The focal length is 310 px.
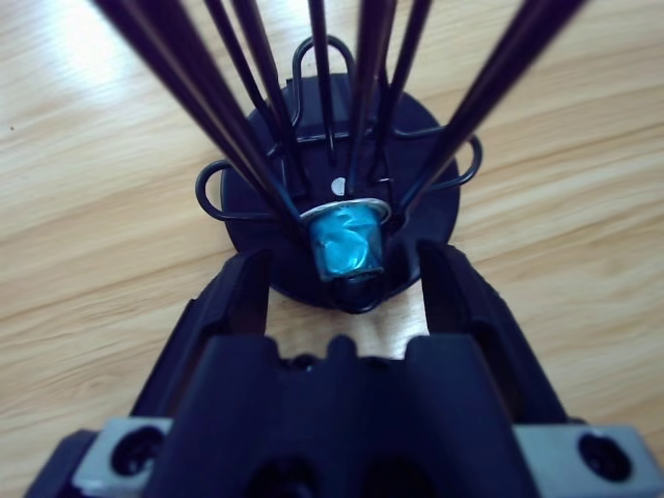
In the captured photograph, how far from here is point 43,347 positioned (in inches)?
5.71

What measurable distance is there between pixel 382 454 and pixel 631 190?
7.40 inches

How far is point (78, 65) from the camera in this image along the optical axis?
15.6cm

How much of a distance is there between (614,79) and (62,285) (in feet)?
0.980

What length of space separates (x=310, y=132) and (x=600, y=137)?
14.6 cm

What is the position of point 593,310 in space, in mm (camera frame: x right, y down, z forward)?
(121, 22, 146)

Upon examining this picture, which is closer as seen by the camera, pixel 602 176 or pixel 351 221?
pixel 351 221

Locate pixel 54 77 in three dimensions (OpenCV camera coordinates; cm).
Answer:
(-15.1, -9.8, 15.6)

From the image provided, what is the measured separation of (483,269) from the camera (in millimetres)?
148

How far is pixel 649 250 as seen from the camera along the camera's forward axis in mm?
148

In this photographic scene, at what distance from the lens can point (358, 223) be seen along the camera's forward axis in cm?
10.9

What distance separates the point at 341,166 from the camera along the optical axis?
14.2cm

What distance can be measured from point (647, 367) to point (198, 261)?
22.2 centimetres

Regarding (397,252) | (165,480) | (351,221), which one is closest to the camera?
(165,480)

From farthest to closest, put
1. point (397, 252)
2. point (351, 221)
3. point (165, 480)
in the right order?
point (397, 252) → point (351, 221) → point (165, 480)

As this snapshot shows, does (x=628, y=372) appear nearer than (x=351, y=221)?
No

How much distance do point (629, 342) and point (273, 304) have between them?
172 millimetres

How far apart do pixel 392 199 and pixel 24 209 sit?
0.183 metres

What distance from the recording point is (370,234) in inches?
4.37

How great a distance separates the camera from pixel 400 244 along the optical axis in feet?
0.464

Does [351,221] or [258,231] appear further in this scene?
[258,231]

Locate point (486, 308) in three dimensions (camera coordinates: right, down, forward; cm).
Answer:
(3.6, 1.1, 7.6)

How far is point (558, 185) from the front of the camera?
151 mm
